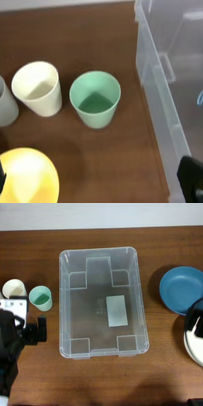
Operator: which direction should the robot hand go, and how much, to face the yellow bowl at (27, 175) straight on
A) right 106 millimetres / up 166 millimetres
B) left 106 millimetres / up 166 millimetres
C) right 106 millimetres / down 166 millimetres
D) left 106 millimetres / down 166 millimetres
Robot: D
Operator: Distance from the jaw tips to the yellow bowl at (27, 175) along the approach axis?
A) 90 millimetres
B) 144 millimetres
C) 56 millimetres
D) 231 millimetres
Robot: B
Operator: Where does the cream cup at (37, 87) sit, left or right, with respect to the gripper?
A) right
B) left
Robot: B
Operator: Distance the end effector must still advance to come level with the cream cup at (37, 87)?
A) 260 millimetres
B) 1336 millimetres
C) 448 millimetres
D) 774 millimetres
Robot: A
